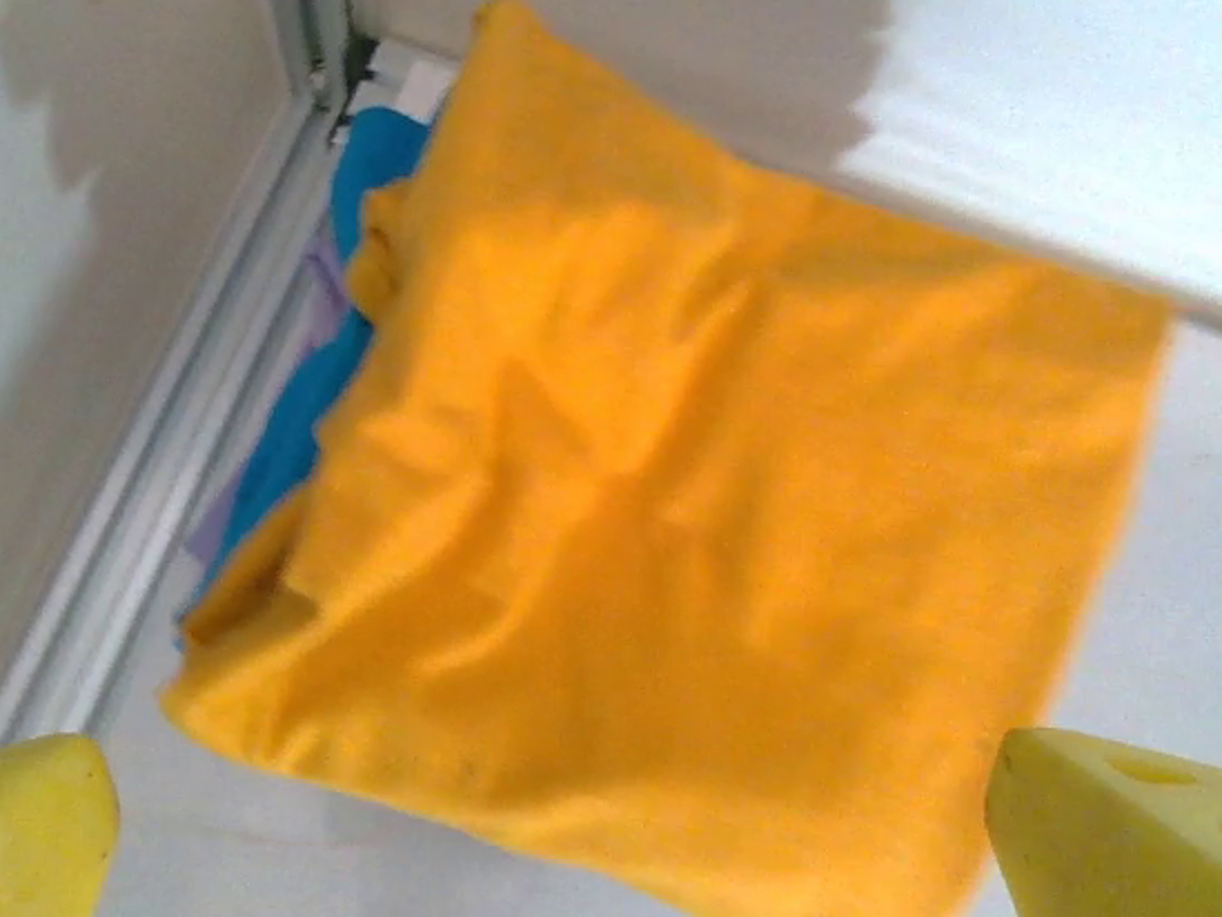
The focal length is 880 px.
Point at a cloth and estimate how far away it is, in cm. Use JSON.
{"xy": [684, 559], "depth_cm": 23.1}
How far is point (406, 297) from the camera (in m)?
0.197
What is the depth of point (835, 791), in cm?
22.2
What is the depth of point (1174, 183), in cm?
38.1
